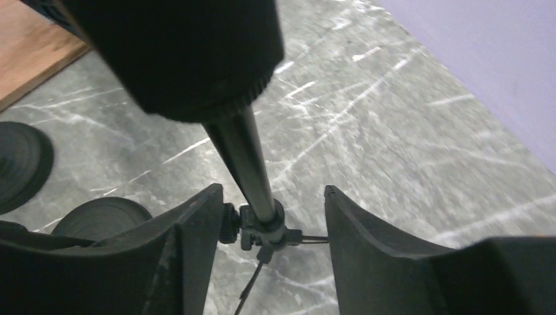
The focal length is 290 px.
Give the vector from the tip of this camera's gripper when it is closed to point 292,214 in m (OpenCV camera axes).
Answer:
(0.015, 0.043, 0.154)

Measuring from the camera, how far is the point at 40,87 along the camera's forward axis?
0.362 metres

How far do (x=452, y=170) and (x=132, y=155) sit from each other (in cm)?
36.8

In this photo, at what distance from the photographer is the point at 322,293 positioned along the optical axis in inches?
10.83

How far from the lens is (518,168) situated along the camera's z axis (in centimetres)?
32.2

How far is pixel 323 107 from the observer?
352mm

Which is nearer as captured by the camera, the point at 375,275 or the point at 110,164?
the point at 375,275

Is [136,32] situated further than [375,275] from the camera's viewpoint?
No

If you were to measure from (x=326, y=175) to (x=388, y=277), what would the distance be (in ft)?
0.861

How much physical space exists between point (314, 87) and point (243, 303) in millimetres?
257

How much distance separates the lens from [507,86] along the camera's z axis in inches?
12.56

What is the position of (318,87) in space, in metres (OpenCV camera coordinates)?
(0.045, -0.087, 0.363)

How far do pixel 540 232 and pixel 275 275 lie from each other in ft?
0.921

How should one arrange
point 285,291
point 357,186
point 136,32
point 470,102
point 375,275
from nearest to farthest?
point 136,32 < point 375,275 < point 285,291 < point 357,186 < point 470,102

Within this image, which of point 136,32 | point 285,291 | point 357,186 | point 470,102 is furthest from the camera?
point 470,102

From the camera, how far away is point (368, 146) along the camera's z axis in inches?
13.09

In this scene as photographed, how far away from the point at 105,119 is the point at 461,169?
426 millimetres

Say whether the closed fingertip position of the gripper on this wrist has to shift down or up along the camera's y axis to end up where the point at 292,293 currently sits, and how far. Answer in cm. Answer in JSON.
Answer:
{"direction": "down", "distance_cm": 11.4}

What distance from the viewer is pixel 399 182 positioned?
1.037 feet

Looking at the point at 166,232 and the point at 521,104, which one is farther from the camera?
the point at 521,104

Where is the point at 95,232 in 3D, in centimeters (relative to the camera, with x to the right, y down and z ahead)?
(-18.5, 7.5, 27.8)

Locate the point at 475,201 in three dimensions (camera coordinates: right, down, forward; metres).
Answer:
(0.210, 0.049, 0.308)

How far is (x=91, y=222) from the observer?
0.925 feet

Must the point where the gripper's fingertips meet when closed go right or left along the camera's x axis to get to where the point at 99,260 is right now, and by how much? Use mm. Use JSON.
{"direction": "left", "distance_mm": 27}

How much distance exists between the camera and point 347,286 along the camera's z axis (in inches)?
3.75

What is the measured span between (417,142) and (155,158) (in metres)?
0.306

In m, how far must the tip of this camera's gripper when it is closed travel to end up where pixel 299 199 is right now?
0.164
